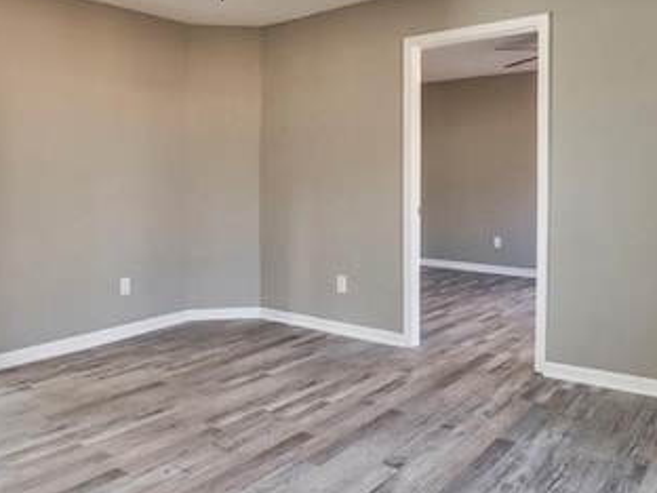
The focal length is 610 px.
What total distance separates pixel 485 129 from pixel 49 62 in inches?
220

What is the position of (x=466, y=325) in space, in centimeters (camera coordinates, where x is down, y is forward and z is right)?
(64, 519, 113)

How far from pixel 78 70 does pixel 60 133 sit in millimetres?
489

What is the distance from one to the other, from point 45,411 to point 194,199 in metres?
2.36

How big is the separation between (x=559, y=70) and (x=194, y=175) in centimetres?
294

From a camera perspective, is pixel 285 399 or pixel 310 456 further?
pixel 285 399

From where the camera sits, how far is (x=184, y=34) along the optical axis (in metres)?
4.91

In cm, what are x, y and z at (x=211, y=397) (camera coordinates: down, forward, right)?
(83, 342, -66)

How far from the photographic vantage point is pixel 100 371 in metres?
3.83

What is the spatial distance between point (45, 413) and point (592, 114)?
11.4ft

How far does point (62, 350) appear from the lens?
4189mm

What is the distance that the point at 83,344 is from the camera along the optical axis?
4327 mm

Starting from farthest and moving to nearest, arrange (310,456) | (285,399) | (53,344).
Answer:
(53,344) → (285,399) → (310,456)

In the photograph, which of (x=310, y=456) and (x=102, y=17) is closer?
(x=310, y=456)

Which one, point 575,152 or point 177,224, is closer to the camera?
point 575,152

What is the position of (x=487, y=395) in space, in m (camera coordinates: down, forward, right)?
(0.83, 3.56, 0.89)

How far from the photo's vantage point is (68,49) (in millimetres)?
4101

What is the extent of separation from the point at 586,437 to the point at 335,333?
7.08 feet

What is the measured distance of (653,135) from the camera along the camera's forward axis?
11.3 ft

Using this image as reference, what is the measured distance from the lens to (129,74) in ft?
14.8

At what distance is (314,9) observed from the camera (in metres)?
4.59

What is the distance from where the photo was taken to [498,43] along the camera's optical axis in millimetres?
5552

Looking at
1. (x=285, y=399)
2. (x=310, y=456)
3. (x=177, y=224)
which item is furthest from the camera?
(x=177, y=224)
